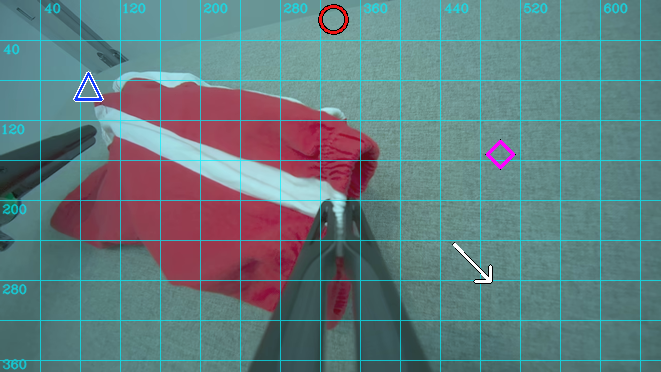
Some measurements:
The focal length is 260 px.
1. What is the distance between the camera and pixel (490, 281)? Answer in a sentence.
Seen from the camera, pixel (490, 281) lies at a depth of 12.3 cm.
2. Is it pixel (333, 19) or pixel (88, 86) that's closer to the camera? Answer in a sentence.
The nearer to the camera, of pixel (333, 19) and pixel (88, 86), is pixel (333, 19).
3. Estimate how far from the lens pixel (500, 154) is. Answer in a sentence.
The picture puts pixel (500, 154) at a depth of 14.6 cm.
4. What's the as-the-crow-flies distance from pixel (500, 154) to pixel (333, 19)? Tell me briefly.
Straight-line distance, pixel (500, 154) to pixel (333, 19): 23.2 cm.
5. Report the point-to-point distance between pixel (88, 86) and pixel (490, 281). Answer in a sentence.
Between pixel (88, 86) and pixel (490, 281), the distance is 62.6 cm.
